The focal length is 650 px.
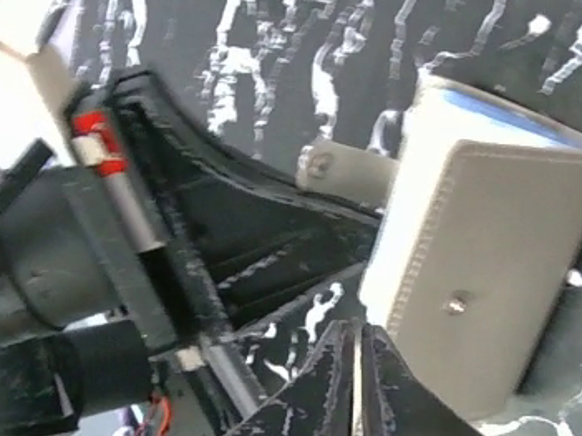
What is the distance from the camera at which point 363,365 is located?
0.115 m

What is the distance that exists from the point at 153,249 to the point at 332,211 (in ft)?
0.221

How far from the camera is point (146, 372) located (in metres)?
0.470

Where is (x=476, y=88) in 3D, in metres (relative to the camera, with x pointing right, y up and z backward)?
(0.072, 0.050, -0.248)

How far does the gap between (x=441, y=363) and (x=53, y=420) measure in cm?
29.0

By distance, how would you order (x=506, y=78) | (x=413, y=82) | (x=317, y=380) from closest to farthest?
(x=317, y=380)
(x=506, y=78)
(x=413, y=82)

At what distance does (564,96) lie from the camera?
0.218 meters

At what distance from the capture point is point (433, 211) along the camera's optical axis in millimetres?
184

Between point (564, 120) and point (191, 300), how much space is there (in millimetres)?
146

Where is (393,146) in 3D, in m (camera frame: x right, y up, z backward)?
(0.046, 0.031, -0.285)

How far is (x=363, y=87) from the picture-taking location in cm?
30.0

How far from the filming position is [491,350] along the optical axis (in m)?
0.222

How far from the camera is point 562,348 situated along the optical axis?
22.3cm

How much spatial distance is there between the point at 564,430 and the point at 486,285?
6.9cm

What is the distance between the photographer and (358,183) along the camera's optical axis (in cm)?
25.4

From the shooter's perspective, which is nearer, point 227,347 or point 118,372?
point 227,347

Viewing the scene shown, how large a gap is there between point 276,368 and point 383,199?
0.156m

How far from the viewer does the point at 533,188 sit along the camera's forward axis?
0.193 meters

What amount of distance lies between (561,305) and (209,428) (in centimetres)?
27.6

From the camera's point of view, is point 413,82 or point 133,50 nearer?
point 413,82

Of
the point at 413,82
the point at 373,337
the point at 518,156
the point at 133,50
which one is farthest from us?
the point at 133,50

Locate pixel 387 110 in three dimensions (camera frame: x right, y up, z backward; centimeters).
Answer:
(4.3, 4.8, -28.9)

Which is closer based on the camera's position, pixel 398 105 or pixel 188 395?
pixel 398 105
